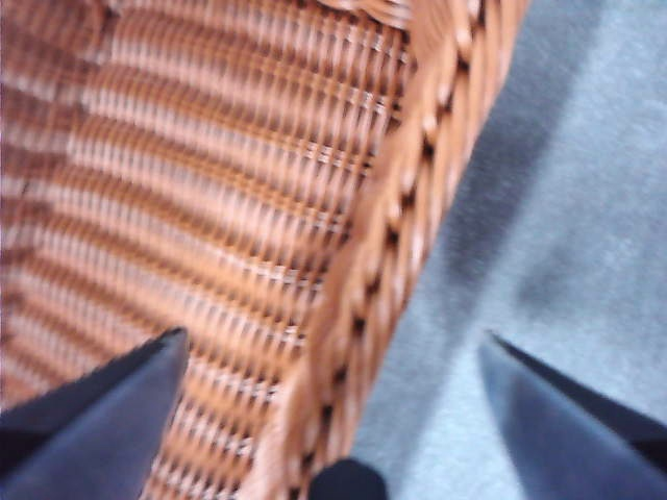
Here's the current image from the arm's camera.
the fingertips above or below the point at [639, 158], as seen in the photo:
below
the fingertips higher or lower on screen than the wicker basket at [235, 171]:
lower
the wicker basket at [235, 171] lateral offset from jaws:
left: 4.0 centimeters
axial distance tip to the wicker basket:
6.0 centimeters
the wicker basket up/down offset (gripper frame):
up: 3.6 centimeters
